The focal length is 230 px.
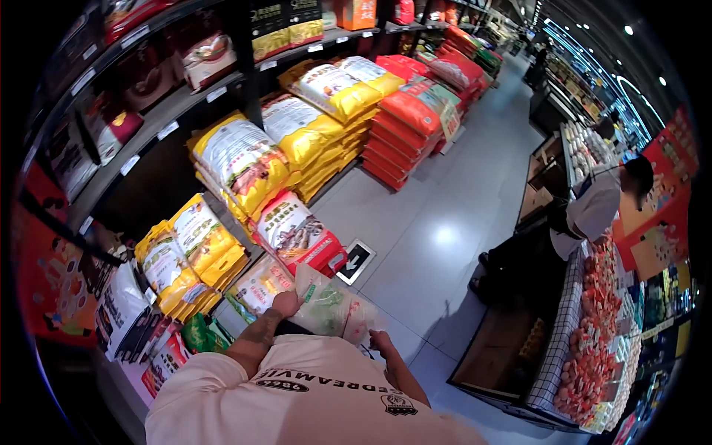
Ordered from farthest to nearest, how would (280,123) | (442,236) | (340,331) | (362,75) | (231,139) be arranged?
(442,236) → (362,75) → (280,123) → (231,139) → (340,331)

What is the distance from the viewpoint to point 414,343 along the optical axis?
1326mm

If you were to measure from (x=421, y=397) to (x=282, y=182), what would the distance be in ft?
3.49

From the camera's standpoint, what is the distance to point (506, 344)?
3.718 ft

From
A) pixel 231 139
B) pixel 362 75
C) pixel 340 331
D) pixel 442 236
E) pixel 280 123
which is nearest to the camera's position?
pixel 340 331

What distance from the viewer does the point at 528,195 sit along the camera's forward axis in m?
1.87

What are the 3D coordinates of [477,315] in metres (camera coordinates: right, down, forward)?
(0.891, 0.665, 1.440)

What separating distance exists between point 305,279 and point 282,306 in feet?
0.50

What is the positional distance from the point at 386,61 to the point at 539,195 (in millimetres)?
1917

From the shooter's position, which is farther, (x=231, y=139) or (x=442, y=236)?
(x=442, y=236)

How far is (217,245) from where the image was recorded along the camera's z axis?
1017mm

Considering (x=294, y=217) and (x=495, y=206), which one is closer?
(x=294, y=217)

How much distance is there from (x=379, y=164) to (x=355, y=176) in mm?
227

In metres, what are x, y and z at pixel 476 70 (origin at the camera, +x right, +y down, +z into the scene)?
(0.980, -1.293, 1.360)

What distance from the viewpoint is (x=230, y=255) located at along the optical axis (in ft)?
3.48

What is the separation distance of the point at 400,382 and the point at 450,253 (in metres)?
1.33

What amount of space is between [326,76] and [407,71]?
0.89m

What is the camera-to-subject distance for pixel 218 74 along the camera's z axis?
676 millimetres

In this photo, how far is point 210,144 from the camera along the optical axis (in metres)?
0.92

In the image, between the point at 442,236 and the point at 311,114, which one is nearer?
the point at 311,114

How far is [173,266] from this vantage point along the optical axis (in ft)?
2.72

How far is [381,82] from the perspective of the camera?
4.443 feet

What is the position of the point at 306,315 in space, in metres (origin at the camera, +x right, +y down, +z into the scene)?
(-0.171, 0.291, 0.695)
